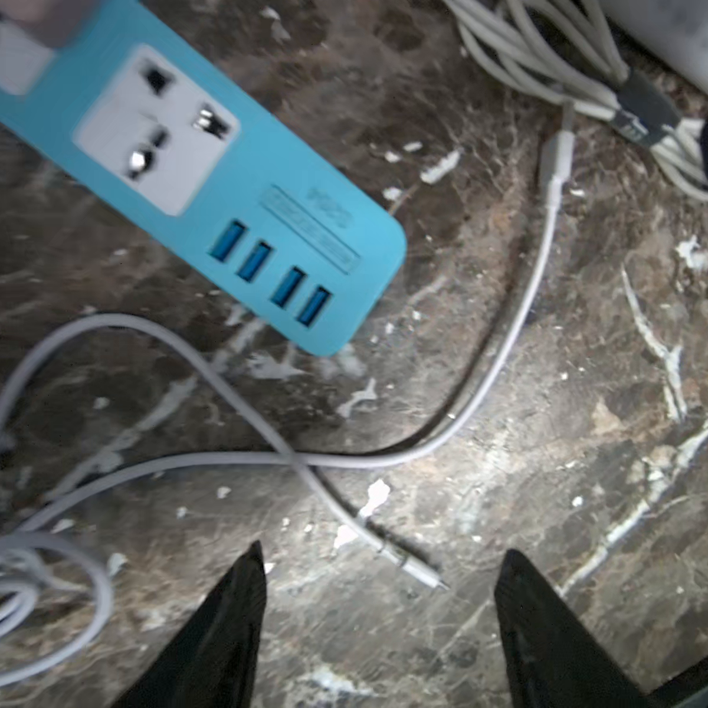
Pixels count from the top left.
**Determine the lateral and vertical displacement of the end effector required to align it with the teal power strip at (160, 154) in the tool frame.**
left 62 mm, up 82 mm

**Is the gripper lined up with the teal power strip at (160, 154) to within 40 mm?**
no

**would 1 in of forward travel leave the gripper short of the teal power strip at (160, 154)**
yes

